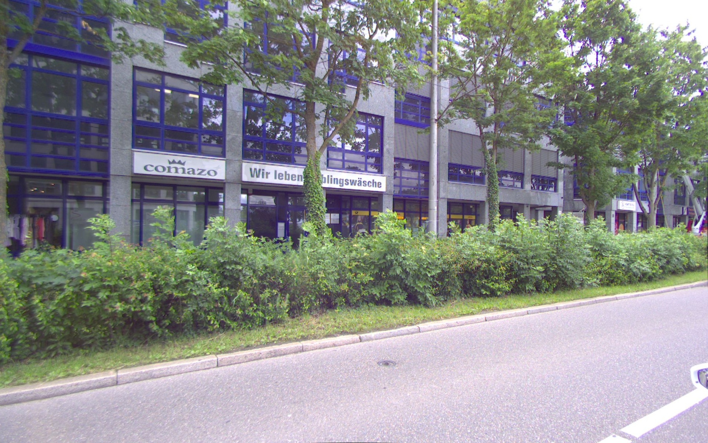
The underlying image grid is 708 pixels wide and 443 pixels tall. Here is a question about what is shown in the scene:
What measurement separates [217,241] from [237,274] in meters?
0.55

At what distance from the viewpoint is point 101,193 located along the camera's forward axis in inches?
564

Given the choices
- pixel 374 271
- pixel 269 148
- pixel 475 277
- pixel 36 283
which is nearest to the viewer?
pixel 36 283

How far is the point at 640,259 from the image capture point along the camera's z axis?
1049cm

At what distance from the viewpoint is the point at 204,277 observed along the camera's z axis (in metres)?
4.76

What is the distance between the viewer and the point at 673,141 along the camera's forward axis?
2253cm

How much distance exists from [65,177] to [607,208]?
3529cm

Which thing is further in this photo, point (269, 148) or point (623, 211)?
point (623, 211)

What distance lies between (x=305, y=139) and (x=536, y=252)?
7.32 m

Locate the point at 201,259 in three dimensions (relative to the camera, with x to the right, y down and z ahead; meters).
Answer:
(-2.14, 0.47, 5.00)

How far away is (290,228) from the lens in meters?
22.4

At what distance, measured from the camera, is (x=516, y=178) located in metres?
23.7

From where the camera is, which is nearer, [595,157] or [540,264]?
[540,264]

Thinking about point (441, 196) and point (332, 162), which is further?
point (441, 196)

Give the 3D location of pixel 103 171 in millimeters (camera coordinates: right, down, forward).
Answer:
(-8840, -1782, 12661)

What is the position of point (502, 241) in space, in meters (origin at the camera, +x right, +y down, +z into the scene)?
(3.15, 0.36, 7.84)

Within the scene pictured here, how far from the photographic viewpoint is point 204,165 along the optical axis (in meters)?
13.7

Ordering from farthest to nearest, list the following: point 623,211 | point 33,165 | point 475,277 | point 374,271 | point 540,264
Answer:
point 623,211 → point 33,165 → point 540,264 → point 475,277 → point 374,271

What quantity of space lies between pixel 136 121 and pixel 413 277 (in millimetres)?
11613

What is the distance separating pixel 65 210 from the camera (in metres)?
14.0

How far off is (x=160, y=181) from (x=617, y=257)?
54.5 feet

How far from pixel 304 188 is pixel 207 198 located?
694 cm

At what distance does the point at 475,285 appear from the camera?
25.1ft
